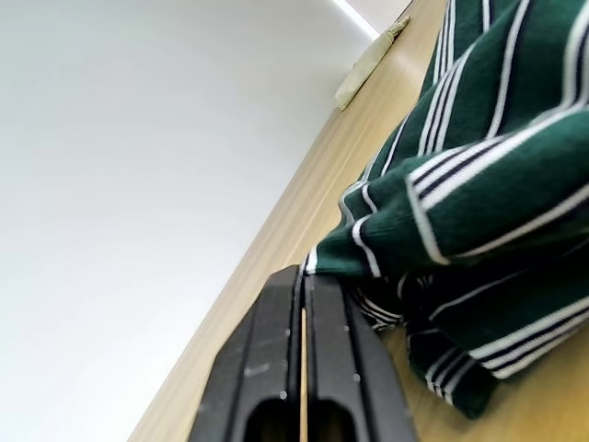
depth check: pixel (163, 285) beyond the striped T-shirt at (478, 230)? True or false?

true

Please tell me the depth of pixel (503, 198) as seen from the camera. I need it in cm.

Its depth is about 6 centimeters.

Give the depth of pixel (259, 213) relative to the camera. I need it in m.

It's 0.71 meters away.

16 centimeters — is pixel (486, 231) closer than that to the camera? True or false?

true

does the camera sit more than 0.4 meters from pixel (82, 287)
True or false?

true

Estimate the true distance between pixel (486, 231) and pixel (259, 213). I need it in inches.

About 26 inches apart.

